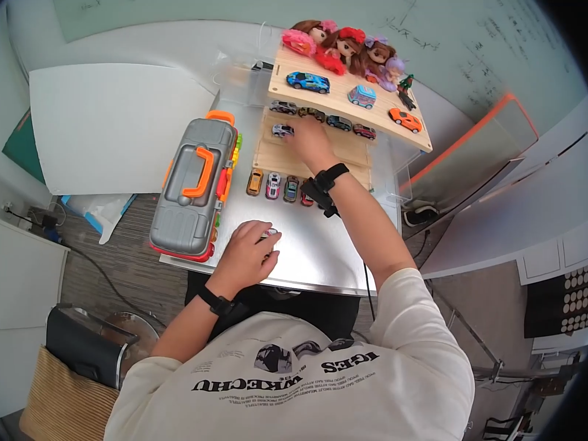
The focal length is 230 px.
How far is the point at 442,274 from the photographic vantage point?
55.65 inches

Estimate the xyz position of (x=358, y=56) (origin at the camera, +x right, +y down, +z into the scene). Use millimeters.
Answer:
(135, -317, 342)

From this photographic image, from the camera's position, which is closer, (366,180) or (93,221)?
(366,180)

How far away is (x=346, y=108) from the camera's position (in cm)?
33.5

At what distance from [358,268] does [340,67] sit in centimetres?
44.5

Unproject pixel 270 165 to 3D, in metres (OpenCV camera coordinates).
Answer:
(-0.057, -0.135, 0.543)

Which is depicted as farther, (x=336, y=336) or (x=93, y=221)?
(x=93, y=221)

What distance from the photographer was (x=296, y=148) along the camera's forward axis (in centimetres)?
41.7

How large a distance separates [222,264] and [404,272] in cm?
32.5

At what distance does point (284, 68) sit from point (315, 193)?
24.6 cm

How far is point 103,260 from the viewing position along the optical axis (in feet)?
3.035

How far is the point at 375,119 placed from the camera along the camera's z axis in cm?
34.9

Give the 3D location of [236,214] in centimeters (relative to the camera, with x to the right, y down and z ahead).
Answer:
(-12.7, -1.3, 48.7)

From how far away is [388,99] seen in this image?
1.246ft

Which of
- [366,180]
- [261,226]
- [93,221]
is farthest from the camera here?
[93,221]

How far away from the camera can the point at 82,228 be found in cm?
87.9

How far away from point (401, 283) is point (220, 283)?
310 millimetres

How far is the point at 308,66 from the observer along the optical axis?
13.46 inches

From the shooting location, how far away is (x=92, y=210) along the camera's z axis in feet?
3.026

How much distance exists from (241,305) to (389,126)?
1.454 ft

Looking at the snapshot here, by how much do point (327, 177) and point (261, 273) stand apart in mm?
215

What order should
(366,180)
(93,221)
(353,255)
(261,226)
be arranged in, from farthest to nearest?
(93,221), (366,180), (353,255), (261,226)

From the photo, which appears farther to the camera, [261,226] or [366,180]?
[366,180]
